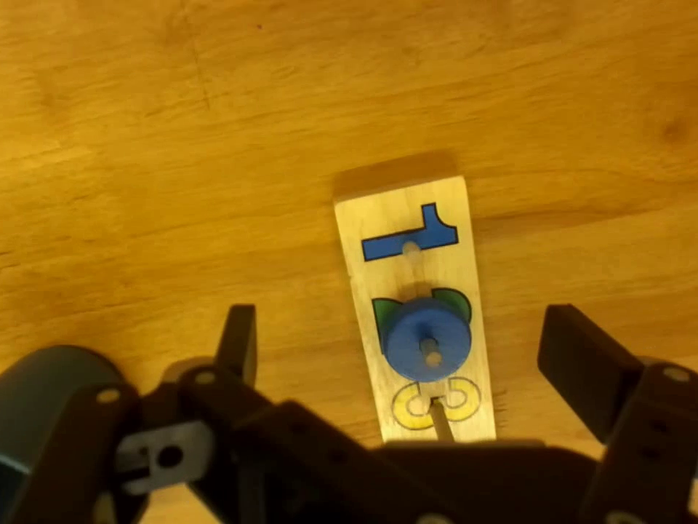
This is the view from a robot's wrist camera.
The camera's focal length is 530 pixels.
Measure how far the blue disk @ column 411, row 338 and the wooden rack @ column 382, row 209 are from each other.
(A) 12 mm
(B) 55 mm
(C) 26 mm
(B)
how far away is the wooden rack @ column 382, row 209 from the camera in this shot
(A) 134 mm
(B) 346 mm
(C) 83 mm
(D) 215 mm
(D)
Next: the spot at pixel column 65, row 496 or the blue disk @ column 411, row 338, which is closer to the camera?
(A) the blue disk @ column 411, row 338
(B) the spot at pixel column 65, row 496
(B)
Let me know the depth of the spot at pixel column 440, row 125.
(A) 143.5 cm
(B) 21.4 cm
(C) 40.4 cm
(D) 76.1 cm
(B)
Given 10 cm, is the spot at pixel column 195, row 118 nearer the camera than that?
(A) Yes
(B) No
(B)
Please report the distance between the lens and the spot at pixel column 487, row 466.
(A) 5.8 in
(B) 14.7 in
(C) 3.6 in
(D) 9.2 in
(C)
